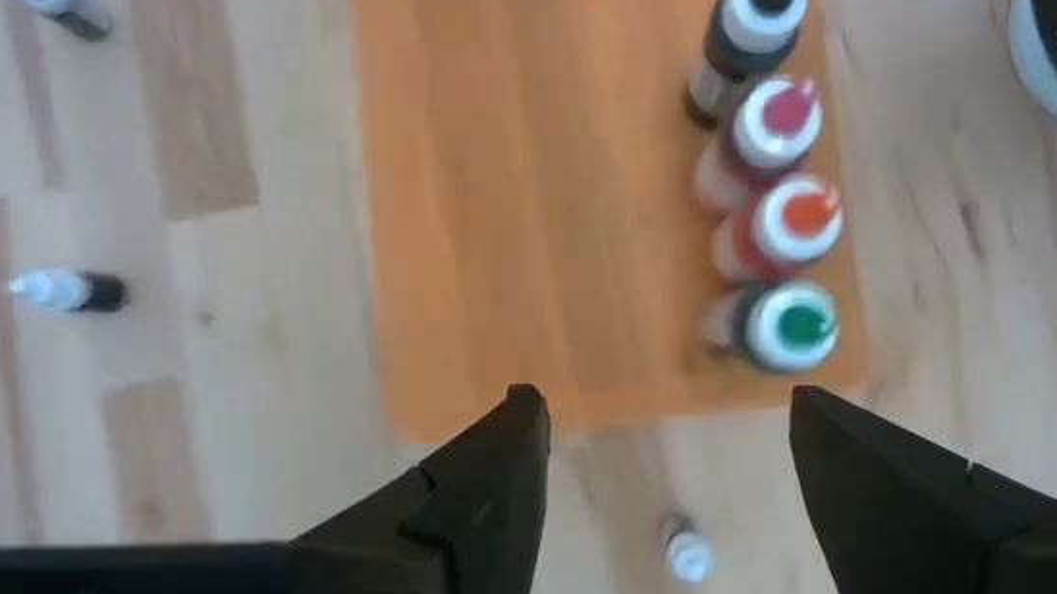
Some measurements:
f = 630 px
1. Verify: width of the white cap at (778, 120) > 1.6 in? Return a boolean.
false
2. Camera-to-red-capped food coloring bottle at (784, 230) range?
The camera is 8.1 in from the red-capped food coloring bottle at (784, 230).
